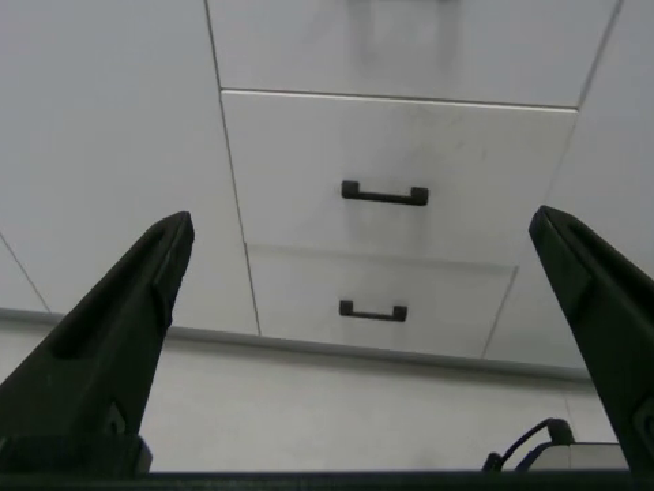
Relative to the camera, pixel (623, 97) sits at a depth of 43.0 centimeters.
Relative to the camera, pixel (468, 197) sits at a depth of 52.5 centimeters.
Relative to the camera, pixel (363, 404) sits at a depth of 76.5 centimeters.
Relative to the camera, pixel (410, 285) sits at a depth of 63.1 centimeters.
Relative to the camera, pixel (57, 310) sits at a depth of 80.3 centimeters.
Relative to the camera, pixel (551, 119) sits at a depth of 45.2 centimeters.
